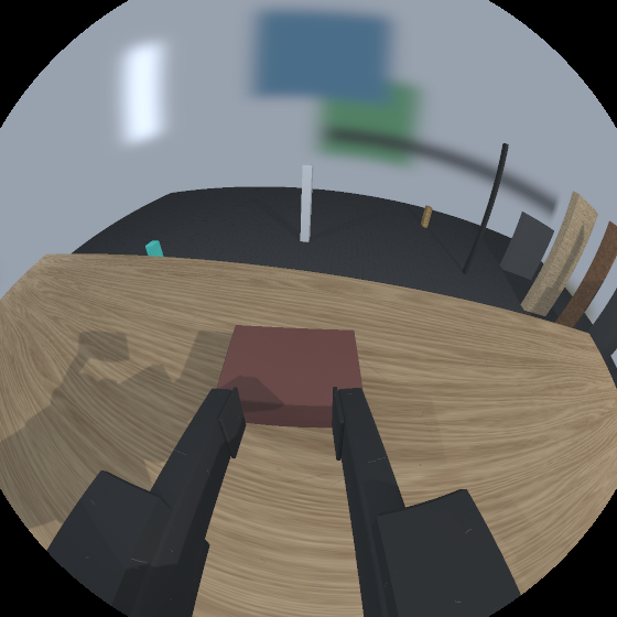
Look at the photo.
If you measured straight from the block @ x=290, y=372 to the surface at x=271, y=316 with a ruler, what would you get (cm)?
About 10.1 cm

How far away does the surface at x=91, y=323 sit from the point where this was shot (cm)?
About 19.0 cm

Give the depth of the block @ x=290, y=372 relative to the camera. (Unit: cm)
About 12.4 cm

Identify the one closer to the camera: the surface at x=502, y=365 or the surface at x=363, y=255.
The surface at x=502, y=365

